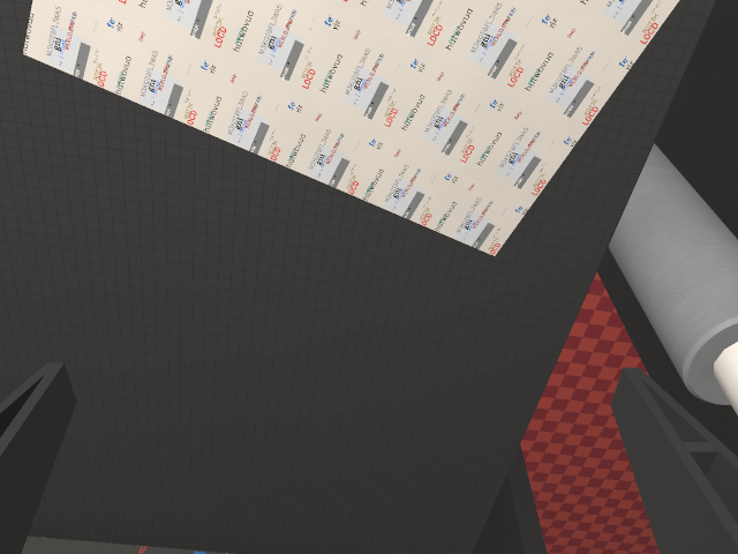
<question>Depth check: which is nearer the camera, pixel column 52, row 185 or pixel column 290, row 499?</question>
<answer>Pixel column 52, row 185.</answer>
<question>Please verify whether the lens is less than 0.9 m from pixel column 262, row 266. Write 1 for yes and 0 for no.</question>
<answer>1</answer>
<question>How much farther from the camera is pixel column 141, row 389 than pixel column 517, row 185? In meters, please.</question>
<answer>0.098 m.</answer>
<question>Tell me by how much pixel column 255, row 290 is farther from the camera than pixel column 272, row 6. In meters, please.</question>
<answer>0.106 m.</answer>
<question>Estimate the true distance between pixel column 52, row 185 and pixel column 141, row 389. In meters, please.</question>
<answer>0.173 m.</answer>
<question>what's the real distance pixel column 290, row 499 to pixel column 255, row 290
In meters, please.</question>
<answer>0.228 m.</answer>
